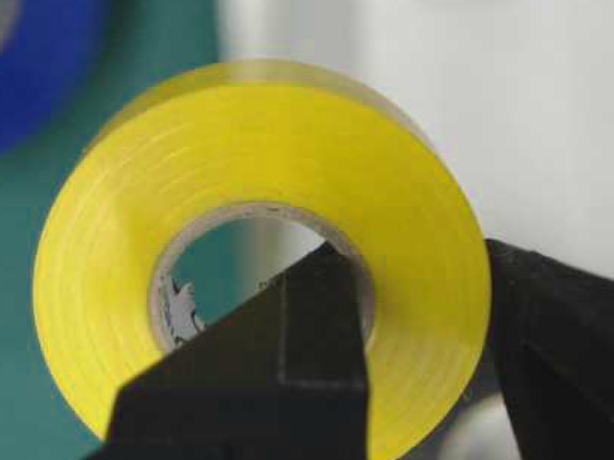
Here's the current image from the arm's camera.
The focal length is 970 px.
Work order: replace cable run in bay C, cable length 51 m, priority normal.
Please tell me the depth of the yellow tape at pixel (x=258, y=243) as seen from the camera. Use cm.
24.1 cm, roughly.
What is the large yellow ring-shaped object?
It is a roll of yellow tape.
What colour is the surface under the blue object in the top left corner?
Teal green
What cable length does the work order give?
The work order gives a cable length of 51 m.
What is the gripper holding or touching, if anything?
The gripper has one black finger inside the hole of a roll of tape and the other against its outside.
What's the as-the-crow-flies distance from the spot at (x=577, y=444) to the yellow tape at pixel (x=258, y=243)? Use cm.
It comes to 11.8 cm.
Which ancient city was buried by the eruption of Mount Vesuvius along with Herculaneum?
Pompeii
